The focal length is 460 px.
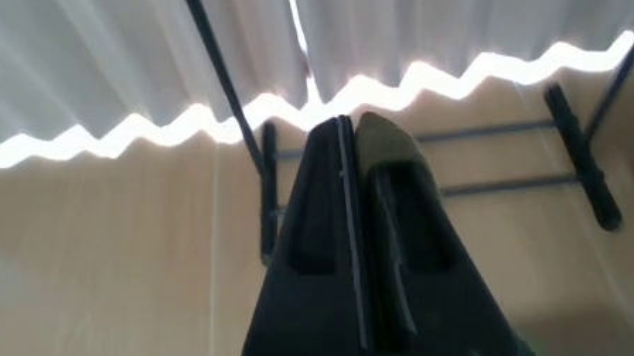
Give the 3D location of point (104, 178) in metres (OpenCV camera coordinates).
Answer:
(-0.586, 0.000, 1.269)

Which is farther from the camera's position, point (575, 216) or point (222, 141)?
point (222, 141)

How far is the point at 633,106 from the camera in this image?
1131 millimetres

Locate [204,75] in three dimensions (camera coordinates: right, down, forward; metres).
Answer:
(-0.283, -0.258, 1.143)

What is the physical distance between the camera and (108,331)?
105.6 cm

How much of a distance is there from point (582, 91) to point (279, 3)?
800 mm

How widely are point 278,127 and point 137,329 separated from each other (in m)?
0.604

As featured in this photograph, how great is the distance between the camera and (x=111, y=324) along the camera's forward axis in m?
1.061

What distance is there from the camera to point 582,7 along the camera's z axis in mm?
1070

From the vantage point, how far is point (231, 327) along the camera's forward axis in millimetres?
1017

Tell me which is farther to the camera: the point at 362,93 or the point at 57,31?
the point at 362,93

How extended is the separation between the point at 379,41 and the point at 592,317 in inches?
29.08

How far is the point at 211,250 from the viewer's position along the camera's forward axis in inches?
43.89

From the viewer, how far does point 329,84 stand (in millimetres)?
1212

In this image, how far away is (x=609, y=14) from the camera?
3.602 ft

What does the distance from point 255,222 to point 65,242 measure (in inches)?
19.61

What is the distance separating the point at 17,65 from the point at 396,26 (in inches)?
35.05

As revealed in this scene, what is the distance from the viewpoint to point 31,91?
1.142 meters

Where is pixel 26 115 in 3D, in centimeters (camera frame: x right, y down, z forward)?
(-77.5, -16.9, 121.7)

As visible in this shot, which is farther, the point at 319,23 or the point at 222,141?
the point at 222,141

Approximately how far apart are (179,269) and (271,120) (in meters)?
0.458
